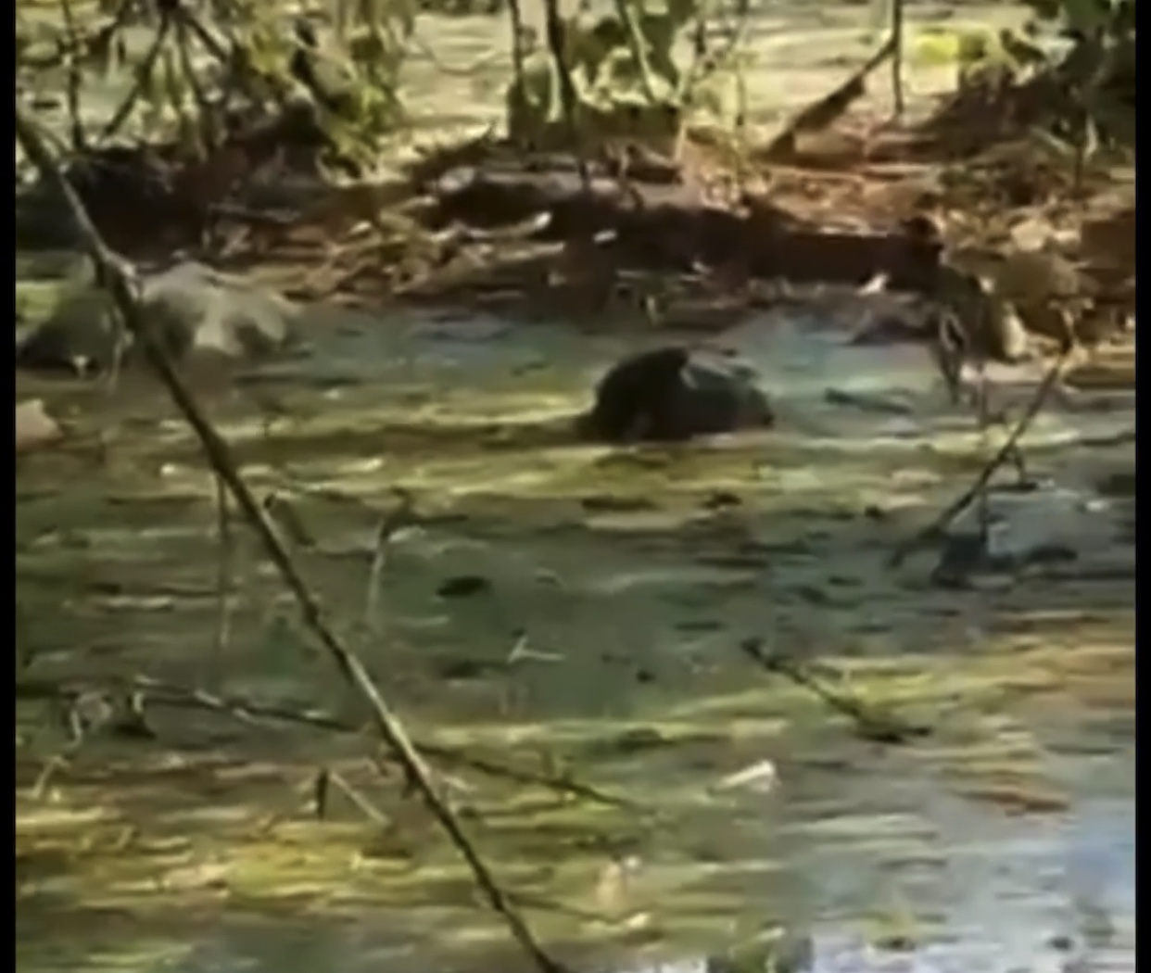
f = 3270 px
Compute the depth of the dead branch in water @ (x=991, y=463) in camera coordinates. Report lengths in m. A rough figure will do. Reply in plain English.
The dead branch in water @ (x=991, y=463) is at a depth of 3.5 m.
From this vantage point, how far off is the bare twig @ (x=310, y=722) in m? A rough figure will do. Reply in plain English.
Looking through the camera, the bare twig @ (x=310, y=722) is about 3.5 m away.
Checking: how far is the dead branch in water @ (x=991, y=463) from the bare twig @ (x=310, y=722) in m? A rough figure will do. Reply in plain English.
In the real scene, the dead branch in water @ (x=991, y=463) and the bare twig @ (x=310, y=722) are separated by 0.8 m, point to point.
